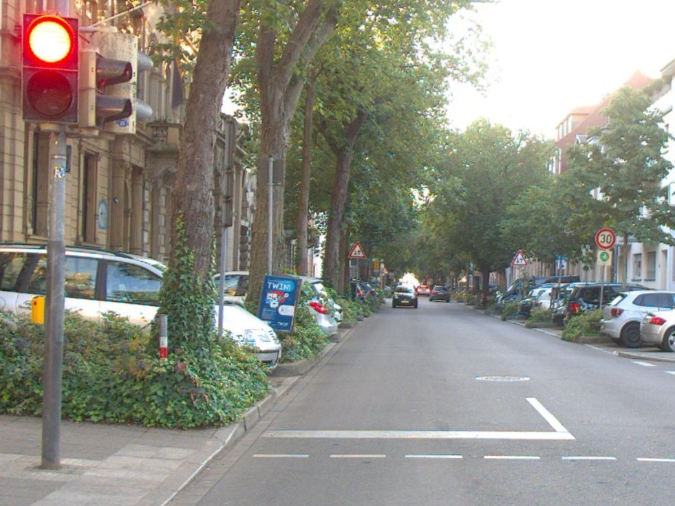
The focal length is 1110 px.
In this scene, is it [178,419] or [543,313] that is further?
[543,313]

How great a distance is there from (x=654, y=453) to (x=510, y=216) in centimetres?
5567

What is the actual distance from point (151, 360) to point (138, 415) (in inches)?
32.7

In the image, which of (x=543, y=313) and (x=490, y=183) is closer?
(x=543, y=313)

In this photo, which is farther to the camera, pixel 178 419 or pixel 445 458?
pixel 178 419

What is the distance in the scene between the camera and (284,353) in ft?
52.8

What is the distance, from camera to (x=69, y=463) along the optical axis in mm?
8812

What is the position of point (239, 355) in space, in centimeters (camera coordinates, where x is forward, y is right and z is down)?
(1344, -116, 118)

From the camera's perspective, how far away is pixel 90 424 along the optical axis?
10.7m

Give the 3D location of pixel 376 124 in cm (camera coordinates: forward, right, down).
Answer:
(3731, 133, -409)

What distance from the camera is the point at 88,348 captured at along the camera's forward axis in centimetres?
1178

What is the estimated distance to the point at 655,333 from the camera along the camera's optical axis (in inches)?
1004

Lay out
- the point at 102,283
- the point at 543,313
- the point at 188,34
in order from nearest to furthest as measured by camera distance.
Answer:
1. the point at 188,34
2. the point at 102,283
3. the point at 543,313

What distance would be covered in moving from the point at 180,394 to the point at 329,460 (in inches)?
77.4

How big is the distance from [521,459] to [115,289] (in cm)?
738

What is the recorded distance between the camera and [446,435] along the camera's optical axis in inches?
432

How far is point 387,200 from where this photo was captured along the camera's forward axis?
50.0m

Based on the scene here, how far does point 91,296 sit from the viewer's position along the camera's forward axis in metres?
16.8

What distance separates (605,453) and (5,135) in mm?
16612

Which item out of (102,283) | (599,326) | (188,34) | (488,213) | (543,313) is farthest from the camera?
(488,213)

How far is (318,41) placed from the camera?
20.2 metres

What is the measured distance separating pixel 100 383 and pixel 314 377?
22.5ft

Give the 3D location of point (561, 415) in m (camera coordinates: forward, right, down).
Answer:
(12.26, 2.51, 1.74)
